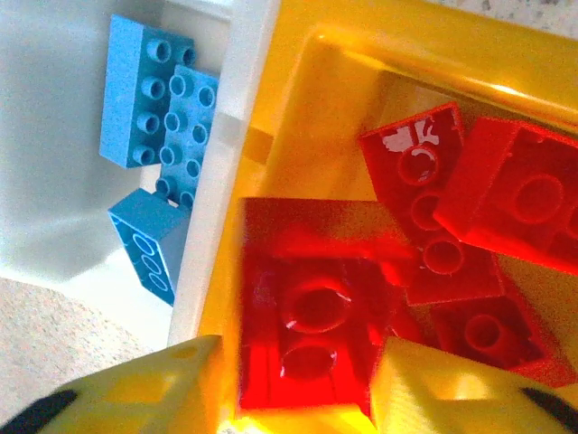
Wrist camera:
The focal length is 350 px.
how far is the red bricks near (506, 200) off the gripper centerline, left or right (cm)? A rough figure will do. Number only. Positive means right. 5
how far ahead along the gripper direction is the yellow square plastic bin near (298, 81)
Give it in cm. A rough figure will do. Number only. 1
Left or right of the claw is the white bin near (242, 100)? left
which way in the cam pic up or down so the jaws face the white bin near (242, 100) up
Gripper aimed at the yellow square plastic bin near (298, 81), within 3.3 cm? no
